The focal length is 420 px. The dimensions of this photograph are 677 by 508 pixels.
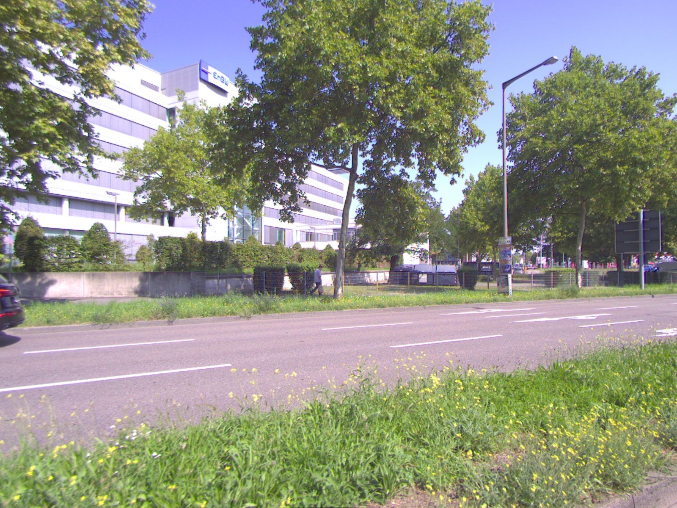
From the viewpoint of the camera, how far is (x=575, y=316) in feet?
39.6

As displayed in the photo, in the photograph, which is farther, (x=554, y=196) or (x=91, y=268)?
(x=554, y=196)

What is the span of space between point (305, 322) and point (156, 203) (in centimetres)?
2810

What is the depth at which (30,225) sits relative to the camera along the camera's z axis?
19.7 meters

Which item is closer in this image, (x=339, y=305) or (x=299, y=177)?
(x=339, y=305)

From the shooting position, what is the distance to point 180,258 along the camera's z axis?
23.2 metres

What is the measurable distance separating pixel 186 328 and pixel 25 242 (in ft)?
45.8

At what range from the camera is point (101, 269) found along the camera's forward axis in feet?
65.7

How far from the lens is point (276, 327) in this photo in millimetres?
9837

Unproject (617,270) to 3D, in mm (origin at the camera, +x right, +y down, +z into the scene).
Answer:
(27353, 1562, 41432)

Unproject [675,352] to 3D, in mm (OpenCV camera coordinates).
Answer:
(4018, 1134, 5052)

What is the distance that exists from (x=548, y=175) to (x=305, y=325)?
18554 mm

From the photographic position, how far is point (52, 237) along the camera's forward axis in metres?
19.3

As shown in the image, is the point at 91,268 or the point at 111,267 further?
the point at 111,267

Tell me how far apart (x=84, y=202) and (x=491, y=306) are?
51980 millimetres

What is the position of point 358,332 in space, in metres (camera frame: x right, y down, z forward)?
(0.43, 1.65, 9.11)

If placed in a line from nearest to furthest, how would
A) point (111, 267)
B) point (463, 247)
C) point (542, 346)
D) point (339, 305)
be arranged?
point (542, 346)
point (339, 305)
point (111, 267)
point (463, 247)

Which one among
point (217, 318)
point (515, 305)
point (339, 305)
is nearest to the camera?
point (217, 318)

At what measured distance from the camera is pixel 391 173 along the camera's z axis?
58.9ft

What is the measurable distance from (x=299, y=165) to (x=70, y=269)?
1191 cm

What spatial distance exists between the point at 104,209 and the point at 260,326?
5239cm

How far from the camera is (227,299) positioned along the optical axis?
13.7m

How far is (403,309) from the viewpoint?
1439 cm
